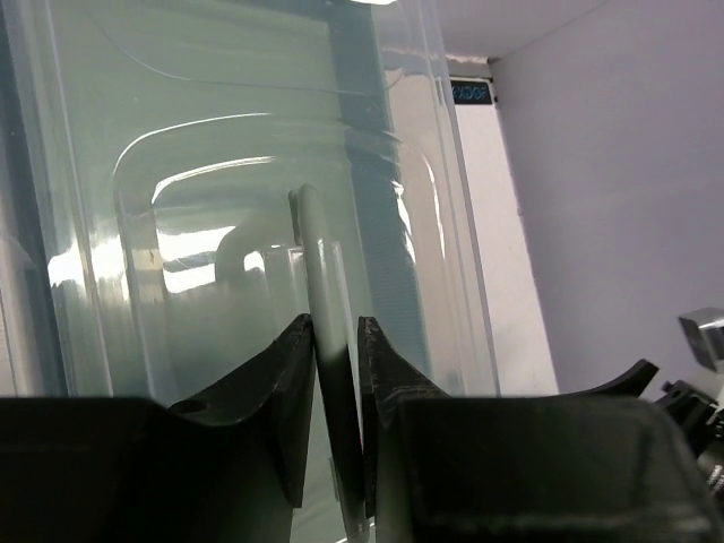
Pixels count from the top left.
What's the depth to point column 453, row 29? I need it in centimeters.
53.2
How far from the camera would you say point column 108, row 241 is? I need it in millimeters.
150
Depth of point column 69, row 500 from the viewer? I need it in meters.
0.030
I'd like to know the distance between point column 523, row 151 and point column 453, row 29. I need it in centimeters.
22.7
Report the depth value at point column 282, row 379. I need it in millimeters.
90
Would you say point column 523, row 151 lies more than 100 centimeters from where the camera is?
No.
